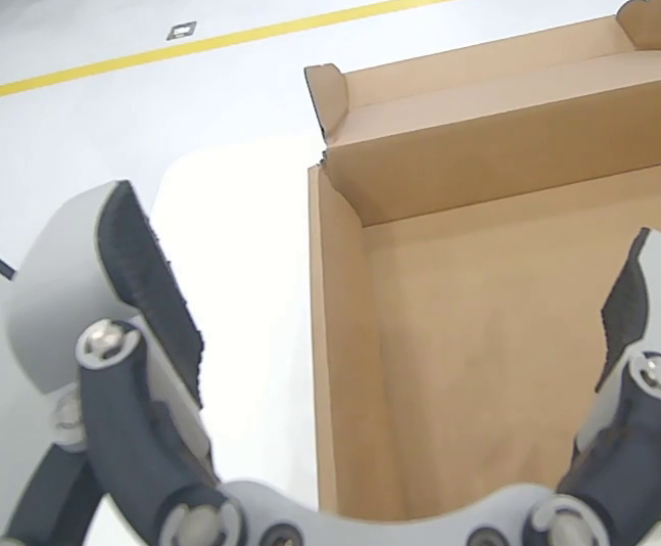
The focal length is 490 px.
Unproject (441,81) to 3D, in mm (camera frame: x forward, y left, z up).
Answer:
(483, -115, 199)

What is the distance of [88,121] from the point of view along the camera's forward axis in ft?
6.29

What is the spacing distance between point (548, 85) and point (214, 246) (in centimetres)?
28.1

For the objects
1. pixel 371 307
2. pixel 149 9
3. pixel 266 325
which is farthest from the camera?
pixel 149 9

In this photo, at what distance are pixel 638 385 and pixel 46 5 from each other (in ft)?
11.62

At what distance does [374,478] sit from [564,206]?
0.697 feet

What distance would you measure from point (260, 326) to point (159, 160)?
4.889 feet

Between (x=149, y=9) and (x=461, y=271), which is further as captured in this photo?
(x=149, y=9)

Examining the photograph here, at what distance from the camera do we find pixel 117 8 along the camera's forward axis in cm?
248.7

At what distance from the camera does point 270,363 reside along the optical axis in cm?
31.7

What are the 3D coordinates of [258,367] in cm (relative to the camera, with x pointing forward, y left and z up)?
(31.7, 4.3, -5.8)

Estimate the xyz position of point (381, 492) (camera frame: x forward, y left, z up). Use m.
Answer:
(0.225, -0.023, -0.096)

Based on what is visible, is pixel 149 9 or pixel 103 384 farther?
pixel 149 9

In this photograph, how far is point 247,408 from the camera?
304mm

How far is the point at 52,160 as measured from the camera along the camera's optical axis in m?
1.82

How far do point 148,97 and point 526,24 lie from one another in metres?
1.46

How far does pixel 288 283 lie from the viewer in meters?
0.35

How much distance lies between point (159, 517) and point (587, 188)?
0.33 metres

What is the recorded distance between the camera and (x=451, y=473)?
0.819 ft

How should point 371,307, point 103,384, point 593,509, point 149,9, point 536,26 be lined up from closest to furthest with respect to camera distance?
1. point 593,509
2. point 103,384
3. point 371,307
4. point 536,26
5. point 149,9

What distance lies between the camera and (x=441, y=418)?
0.27m

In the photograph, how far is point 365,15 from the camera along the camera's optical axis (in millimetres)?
1880
